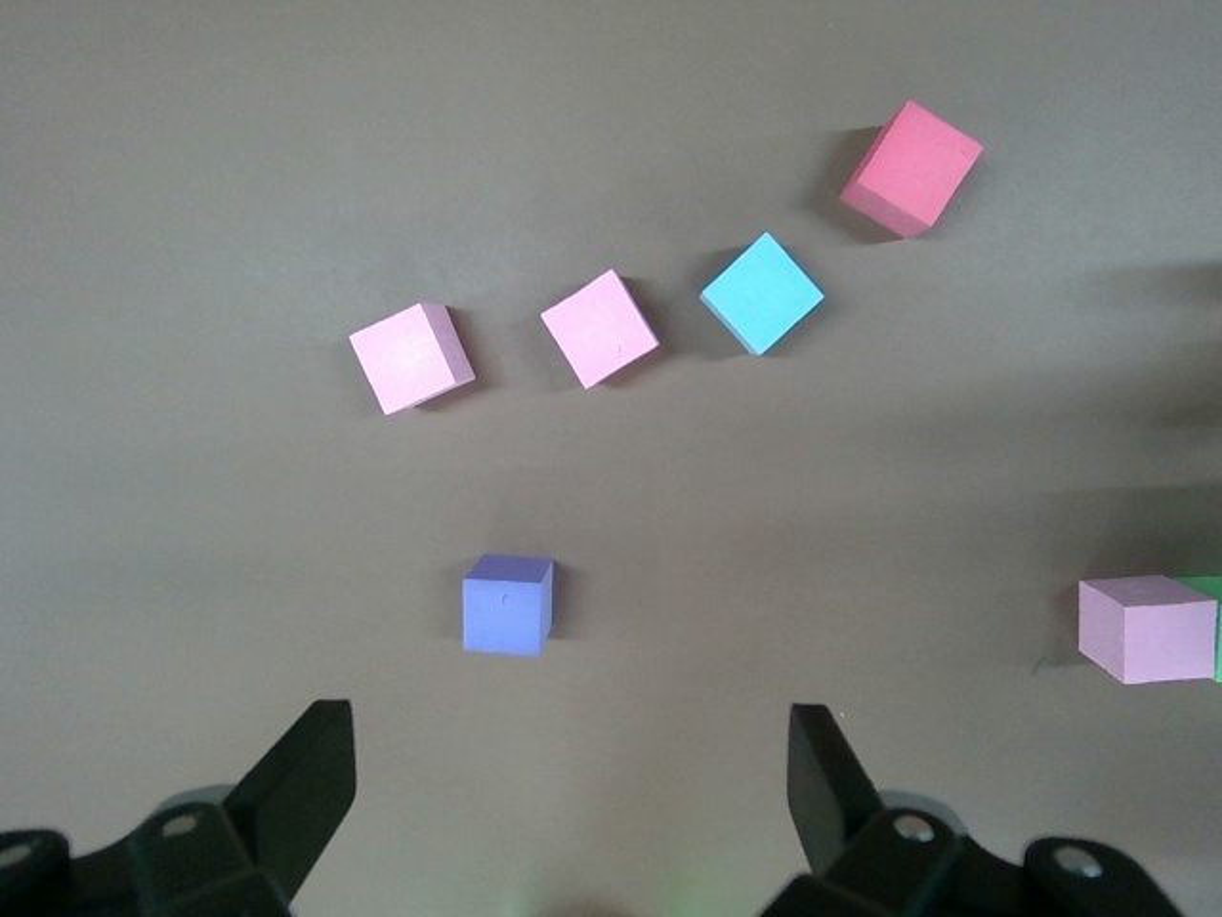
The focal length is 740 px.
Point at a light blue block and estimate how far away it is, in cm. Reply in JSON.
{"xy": [760, 295], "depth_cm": 50.7}
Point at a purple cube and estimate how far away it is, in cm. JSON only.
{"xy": [1148, 629], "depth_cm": 52.6}
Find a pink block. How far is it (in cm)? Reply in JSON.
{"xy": [919, 161], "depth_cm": 48.6}
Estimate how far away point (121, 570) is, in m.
0.645
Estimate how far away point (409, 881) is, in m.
0.679
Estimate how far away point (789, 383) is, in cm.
57.6
